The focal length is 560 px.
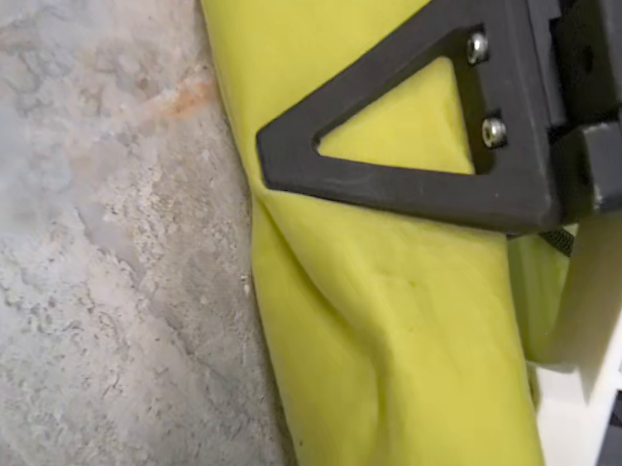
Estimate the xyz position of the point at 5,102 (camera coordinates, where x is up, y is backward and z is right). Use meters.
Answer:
(0.033, -0.171, -0.083)

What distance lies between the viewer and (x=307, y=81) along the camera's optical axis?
164mm

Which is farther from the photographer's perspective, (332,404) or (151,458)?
(151,458)

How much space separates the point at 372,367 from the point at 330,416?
0.063 ft

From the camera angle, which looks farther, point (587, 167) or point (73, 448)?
point (73, 448)

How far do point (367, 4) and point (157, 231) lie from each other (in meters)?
0.092

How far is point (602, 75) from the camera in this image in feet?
0.399

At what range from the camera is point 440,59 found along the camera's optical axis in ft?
0.501

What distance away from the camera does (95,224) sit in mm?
179

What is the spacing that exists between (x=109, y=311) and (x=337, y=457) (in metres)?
0.081

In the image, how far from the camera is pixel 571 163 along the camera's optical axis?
0.127 meters

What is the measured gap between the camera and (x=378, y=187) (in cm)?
14.3

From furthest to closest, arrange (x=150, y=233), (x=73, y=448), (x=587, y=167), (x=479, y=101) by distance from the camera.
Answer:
(x=150, y=233) → (x=73, y=448) → (x=479, y=101) → (x=587, y=167)

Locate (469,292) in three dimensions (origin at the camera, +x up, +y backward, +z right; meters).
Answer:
(-0.015, -0.140, 0.042)

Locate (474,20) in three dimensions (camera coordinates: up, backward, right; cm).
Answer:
(5.0, -14.3, 4.3)

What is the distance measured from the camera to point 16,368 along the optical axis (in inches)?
6.38

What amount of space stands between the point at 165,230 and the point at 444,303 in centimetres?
9.7

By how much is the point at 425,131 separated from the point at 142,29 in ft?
0.335

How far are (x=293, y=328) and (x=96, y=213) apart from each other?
0.069 metres

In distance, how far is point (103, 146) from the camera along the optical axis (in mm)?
183

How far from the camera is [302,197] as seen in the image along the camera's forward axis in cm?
15.1

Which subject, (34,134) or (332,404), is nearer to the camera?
(332,404)

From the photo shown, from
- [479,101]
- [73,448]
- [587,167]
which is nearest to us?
[587,167]
